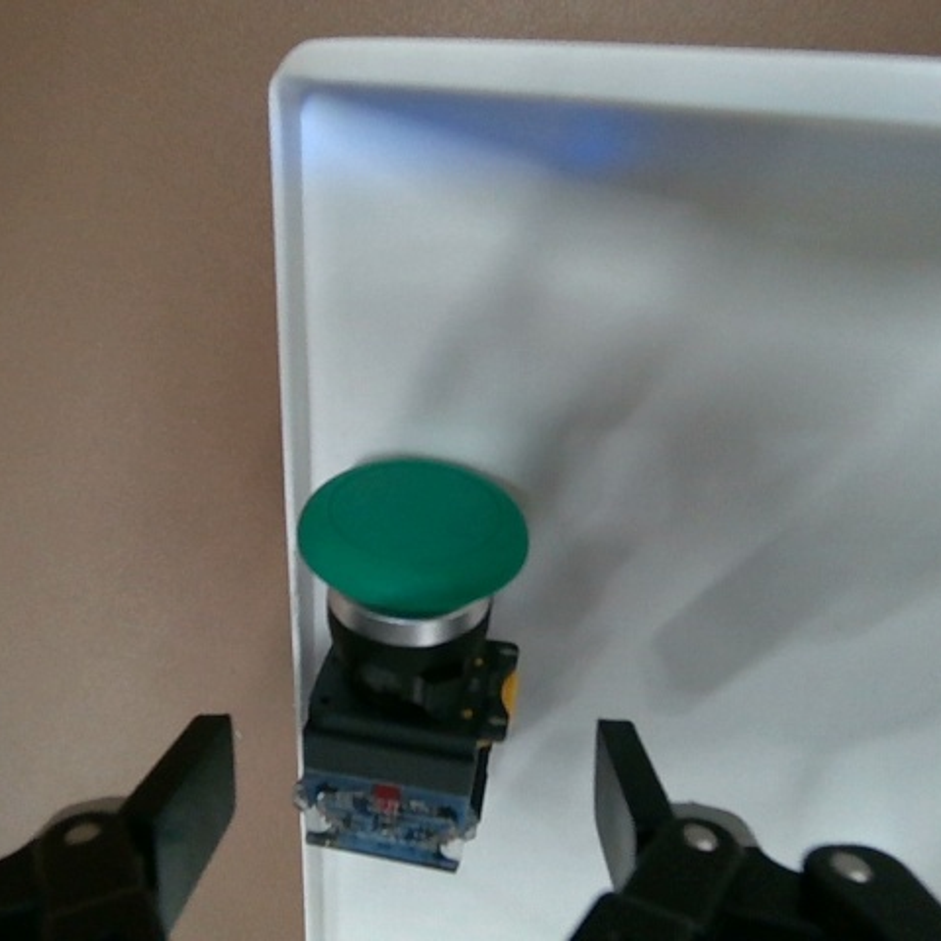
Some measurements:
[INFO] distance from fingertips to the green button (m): 0.046
